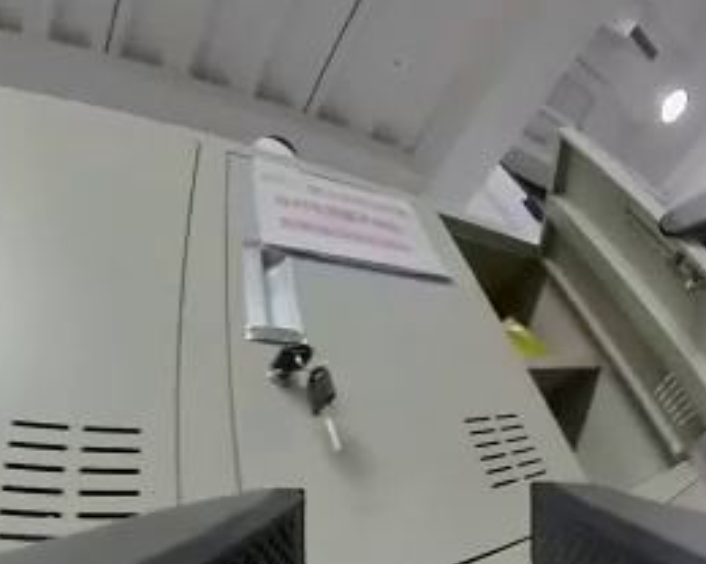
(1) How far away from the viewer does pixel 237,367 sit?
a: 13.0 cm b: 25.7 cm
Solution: b: 25.7 cm
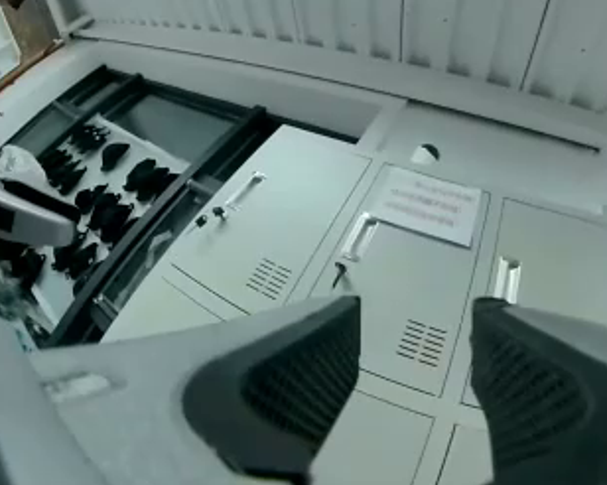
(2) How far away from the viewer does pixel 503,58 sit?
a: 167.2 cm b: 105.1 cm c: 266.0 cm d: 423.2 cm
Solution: b: 105.1 cm
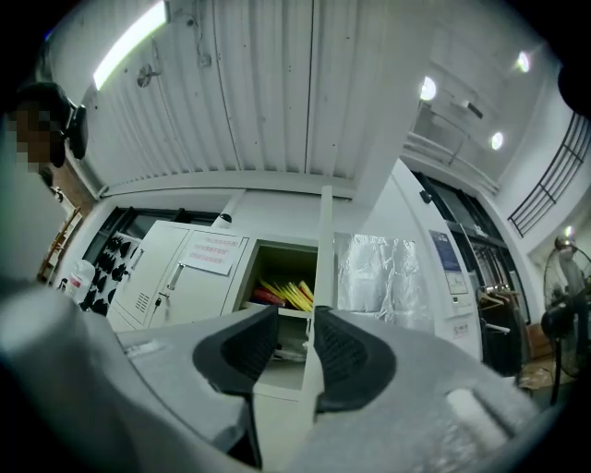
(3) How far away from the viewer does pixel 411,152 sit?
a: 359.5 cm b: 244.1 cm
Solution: b: 244.1 cm
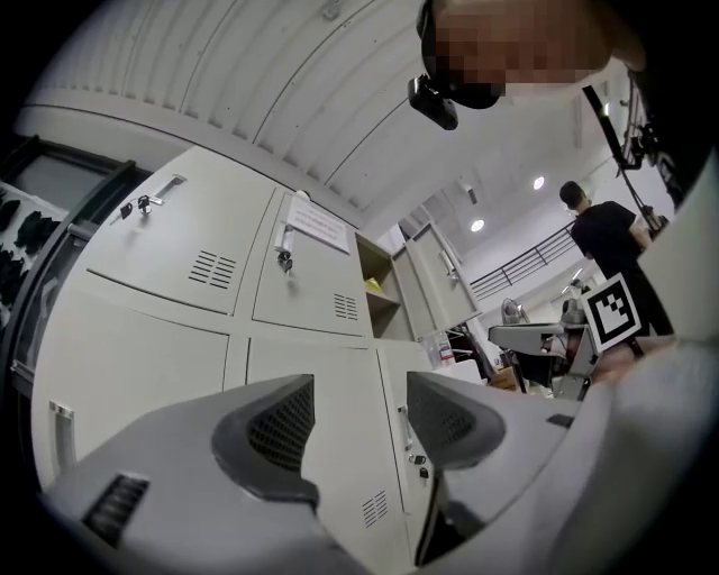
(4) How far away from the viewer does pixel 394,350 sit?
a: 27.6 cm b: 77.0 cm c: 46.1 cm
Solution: c: 46.1 cm
